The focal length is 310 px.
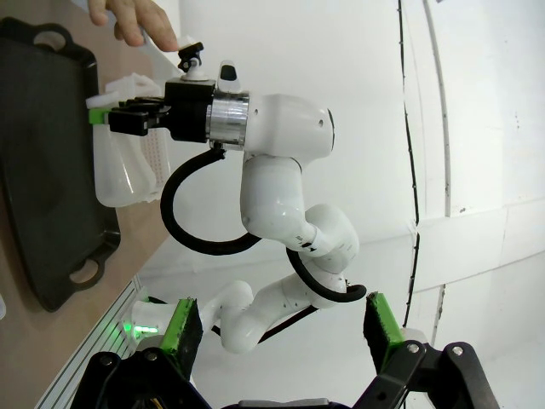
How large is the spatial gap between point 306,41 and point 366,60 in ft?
1.009

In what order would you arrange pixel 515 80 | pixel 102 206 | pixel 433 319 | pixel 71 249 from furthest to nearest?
pixel 433 319, pixel 515 80, pixel 102 206, pixel 71 249

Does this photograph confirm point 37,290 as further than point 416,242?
No

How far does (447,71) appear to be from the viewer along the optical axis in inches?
53.28

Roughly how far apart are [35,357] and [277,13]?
1.513 metres

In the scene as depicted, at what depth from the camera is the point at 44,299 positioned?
31.6 centimetres

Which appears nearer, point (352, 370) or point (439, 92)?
point (439, 92)

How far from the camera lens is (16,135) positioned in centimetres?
29.9

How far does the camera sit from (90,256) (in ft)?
1.552

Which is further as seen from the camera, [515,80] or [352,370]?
[352,370]

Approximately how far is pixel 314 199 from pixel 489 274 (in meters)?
1.384

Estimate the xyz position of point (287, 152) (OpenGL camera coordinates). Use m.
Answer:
(0.021, 0.077, -0.426)

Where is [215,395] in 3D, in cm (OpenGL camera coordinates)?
(-38.9, -129.4, -184.0)

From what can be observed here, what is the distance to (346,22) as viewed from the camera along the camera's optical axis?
1.276 metres

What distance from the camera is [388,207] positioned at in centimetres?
154.2

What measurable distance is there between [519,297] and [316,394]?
5.735ft

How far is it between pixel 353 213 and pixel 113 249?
1.243m

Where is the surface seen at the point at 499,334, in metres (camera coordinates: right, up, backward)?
(1.865, -1.034, -1.888)

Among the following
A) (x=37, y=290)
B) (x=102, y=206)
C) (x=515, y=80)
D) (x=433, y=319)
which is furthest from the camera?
(x=433, y=319)

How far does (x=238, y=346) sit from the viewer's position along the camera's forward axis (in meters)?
0.868

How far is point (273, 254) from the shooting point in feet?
5.405

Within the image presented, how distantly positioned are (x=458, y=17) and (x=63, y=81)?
185.8 centimetres

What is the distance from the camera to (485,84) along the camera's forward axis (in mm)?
1375
